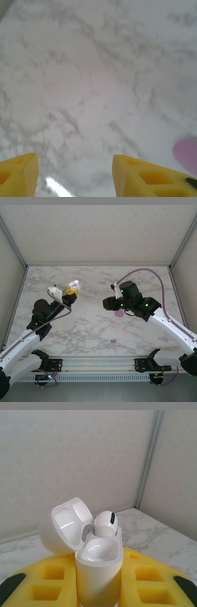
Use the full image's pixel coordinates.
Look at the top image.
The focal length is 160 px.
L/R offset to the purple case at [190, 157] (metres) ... right 0.187
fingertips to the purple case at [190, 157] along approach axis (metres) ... 0.129
